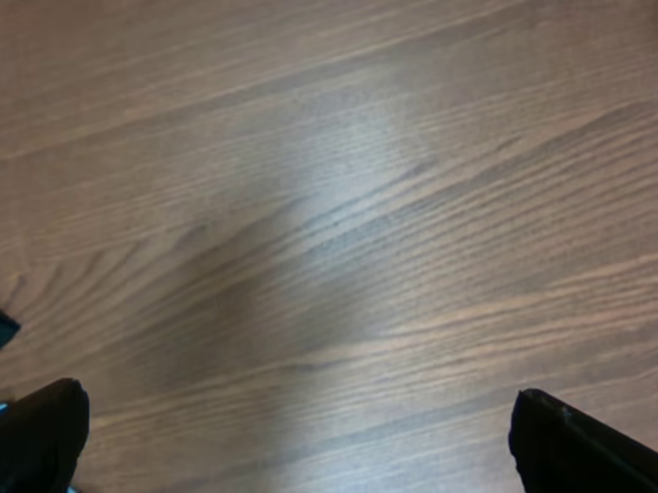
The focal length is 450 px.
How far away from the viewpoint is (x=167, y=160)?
34.2 centimetres

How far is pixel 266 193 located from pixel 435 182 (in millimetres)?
133

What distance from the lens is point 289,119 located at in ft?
1.141

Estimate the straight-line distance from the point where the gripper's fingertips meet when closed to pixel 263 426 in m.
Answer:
0.285

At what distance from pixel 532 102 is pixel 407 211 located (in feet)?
0.434

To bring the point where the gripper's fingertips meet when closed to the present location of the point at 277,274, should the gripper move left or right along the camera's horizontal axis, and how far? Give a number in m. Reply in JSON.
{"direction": "left", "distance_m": 0.035}

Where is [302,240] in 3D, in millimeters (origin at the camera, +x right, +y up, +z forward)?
(-22, 5, 351)

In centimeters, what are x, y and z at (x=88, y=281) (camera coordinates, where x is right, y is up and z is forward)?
(-19.0, -2.8, 34.0)

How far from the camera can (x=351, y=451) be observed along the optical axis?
35.9cm

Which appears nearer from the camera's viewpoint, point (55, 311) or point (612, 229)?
point (55, 311)

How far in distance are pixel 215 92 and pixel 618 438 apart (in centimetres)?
33.8

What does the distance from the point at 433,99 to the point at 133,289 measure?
281 millimetres

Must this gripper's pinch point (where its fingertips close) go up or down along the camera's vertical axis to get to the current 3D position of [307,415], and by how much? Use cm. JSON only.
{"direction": "down", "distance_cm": 10.2}

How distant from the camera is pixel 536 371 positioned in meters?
0.368

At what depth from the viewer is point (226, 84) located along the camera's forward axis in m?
0.344

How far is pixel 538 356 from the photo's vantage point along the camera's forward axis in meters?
0.368

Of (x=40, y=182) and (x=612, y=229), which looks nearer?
(x=40, y=182)

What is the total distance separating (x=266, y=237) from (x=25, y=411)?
27.9cm

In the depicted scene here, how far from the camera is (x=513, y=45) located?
1.178ft

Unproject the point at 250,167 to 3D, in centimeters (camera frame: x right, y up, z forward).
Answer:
(-6.2, 6.2, 34.7)

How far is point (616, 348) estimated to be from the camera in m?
0.372

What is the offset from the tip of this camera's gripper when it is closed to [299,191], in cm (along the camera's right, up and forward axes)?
(-1.8, 7.8, 25.5)

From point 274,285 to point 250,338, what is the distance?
47 mm

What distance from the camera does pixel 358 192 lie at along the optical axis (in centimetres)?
35.3
